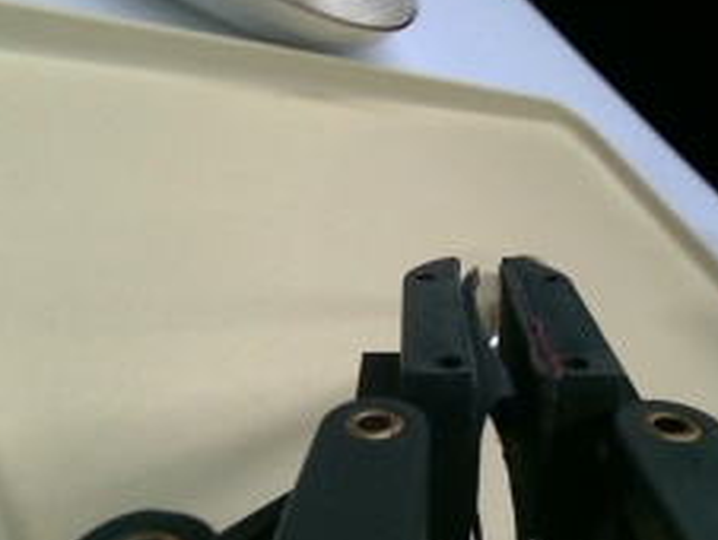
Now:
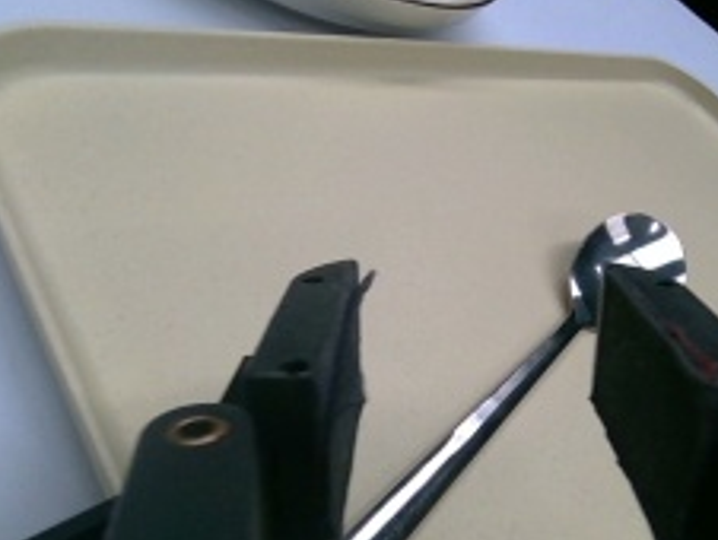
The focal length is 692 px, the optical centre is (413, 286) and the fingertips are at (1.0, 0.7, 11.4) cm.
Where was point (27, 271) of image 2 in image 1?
out of view
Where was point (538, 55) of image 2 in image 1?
[446, 84]
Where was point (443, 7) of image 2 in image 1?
[356, 27]
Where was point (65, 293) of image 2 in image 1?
out of view
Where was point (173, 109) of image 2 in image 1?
[65, 95]
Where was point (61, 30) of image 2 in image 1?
out of view
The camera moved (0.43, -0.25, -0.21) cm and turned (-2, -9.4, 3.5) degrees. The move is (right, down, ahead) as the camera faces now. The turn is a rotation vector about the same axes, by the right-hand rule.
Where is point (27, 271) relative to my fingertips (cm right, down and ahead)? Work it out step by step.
Match in image 1: out of view, so can't triangulate
Estimated depth ~ 13.7 cm
Right of the camera = (x - centre x) * depth / focal length = (27 - 413) * 13.7 / 692 = -7.6 cm
Down from the camera = (y - centre y) * depth / focal length = (271 - 286) * 13.7 / 692 = -0.3 cm
From the fingertips = (right, down, depth) - fingertips = (-7.6, -0.3, 13.7) - (1.0, 0.7, 11.4) = (-8.6, -1.0, 2.3) cm
Is that point where the fingertips would close? no
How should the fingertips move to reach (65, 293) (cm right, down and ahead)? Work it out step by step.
Match in image 1: out of view, so can't triangulate
Estimated depth ~ 14.9 cm
Right of the camera = (x - centre x) * depth / focal length = (65 - 413) * 14.9 / 692 = -7.5 cm
Down from the camera = (y - centre y) * depth / focal length = (293 - 286) * 14.9 / 692 = 0.2 cm
From the fingertips = (right, down, depth) - fingertips = (-7.5, 0.2, 14.9) - (1.0, 0.7, 11.4) = (-8.5, -0.5, 3.5) cm
Is that point where the fingertips would close? no
